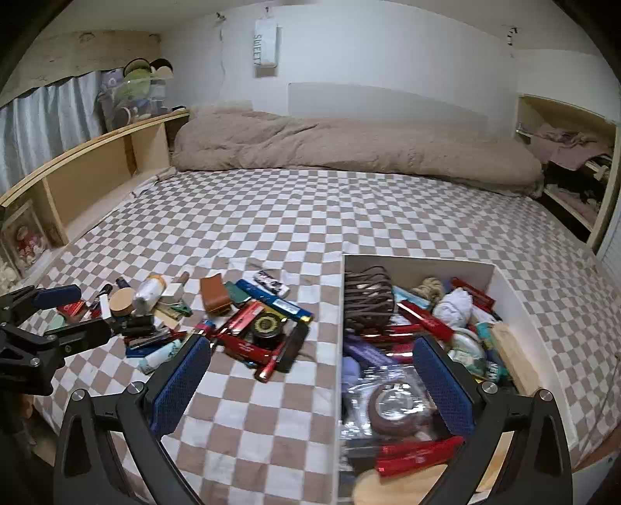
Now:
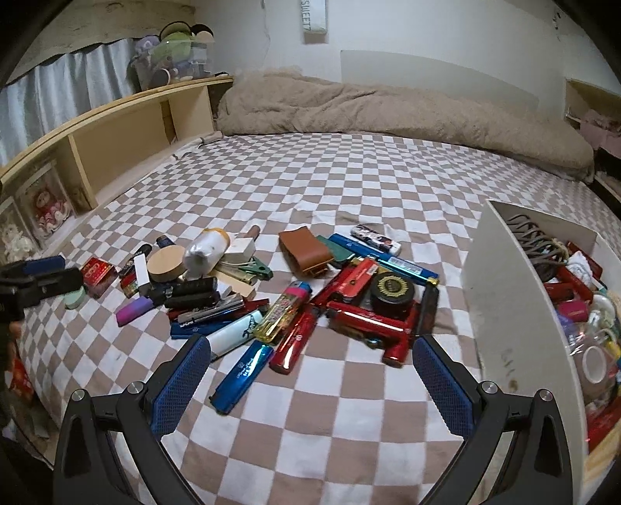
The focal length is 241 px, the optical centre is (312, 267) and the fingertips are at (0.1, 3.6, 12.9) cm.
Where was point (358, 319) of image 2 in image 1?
[239, 348]
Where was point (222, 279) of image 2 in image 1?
[158, 316]
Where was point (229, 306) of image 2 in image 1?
[161, 335]
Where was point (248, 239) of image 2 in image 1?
[178, 284]
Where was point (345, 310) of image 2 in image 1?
[232, 341]
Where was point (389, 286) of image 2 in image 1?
[263, 324]
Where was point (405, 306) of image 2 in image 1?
[276, 339]
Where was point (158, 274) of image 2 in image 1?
[116, 310]
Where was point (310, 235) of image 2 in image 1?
[220, 282]
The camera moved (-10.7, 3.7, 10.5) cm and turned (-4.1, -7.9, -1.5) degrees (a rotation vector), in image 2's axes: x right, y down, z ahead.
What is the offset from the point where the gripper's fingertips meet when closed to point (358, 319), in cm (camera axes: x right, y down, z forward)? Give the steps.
Match in image 1: (239, 348)
Lens distortion: too large to triangulate
Depth by eye ≈ 22.8 cm
Right of the camera ≈ 4.4 cm
Down from the camera ≈ 5.1 cm
Offset = (right, down, depth) - fingertips = (4.4, 5.1, 22.8) - (0.1, 3.6, 12.9) = (4.3, 1.5, 9.9) cm
If I closed now, would that point be between the fingertips? no
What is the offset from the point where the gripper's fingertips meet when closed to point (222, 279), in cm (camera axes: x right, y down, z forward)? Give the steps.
Match in image 1: (158, 316)
Lens distortion: too large to triangulate
Depth by eye ≈ 28.8 cm
Right of the camera ≈ -11.3 cm
Down from the camera ≈ 1.5 cm
Offset = (right, down, depth) - fingertips = (-11.3, 1.5, 28.8) - (0.1, 3.6, 12.9) = (-11.4, -2.1, 15.9) cm
If I closed now, would that point be between the fingertips? no
